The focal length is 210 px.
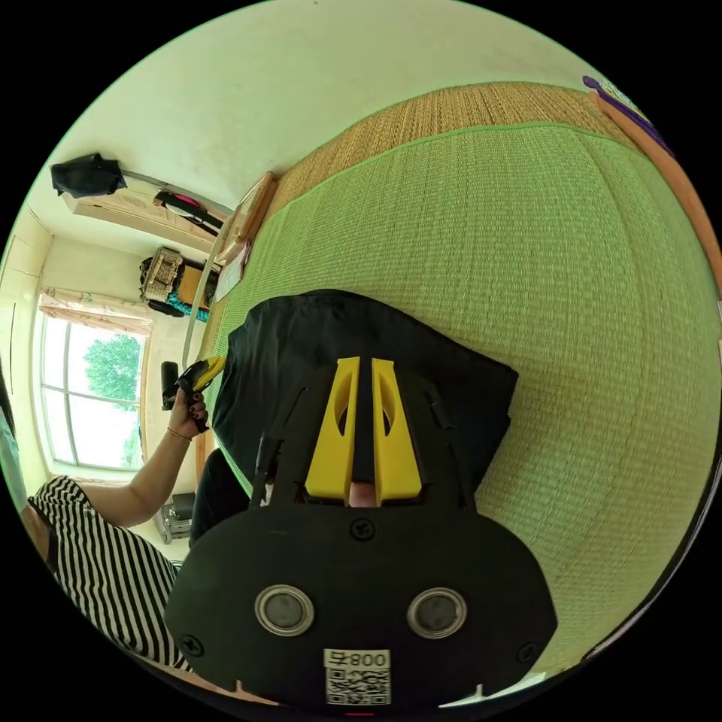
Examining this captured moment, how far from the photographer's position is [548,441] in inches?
5.78

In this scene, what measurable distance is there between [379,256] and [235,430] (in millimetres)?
578

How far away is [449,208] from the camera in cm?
24.0

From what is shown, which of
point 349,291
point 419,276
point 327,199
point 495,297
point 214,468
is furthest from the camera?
point 214,468

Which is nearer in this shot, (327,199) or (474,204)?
(474,204)

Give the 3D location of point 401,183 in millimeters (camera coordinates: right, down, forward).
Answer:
(67, -332, 297)

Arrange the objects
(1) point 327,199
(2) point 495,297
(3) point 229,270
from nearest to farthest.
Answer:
(2) point 495,297
(1) point 327,199
(3) point 229,270

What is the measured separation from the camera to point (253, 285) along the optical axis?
0.639 metres

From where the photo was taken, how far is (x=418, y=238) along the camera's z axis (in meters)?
0.269

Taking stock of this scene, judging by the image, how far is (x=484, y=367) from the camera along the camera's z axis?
0.631ft

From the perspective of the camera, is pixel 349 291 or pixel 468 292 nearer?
pixel 468 292

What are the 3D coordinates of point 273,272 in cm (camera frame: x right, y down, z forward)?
(-26.7, -27.3, 54.8)

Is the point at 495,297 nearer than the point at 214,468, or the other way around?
the point at 495,297

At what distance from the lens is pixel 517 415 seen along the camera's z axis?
0.171 m

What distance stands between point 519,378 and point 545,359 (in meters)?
0.033

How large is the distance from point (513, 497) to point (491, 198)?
1.178 ft

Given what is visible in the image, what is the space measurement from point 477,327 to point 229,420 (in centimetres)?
67.0

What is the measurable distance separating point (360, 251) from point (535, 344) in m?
0.301

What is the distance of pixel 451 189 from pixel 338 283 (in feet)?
0.812

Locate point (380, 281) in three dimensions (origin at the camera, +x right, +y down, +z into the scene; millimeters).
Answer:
(23, -127, 301)

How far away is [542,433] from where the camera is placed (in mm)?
152

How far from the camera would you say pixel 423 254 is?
0.858ft

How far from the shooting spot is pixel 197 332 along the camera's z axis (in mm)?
2806
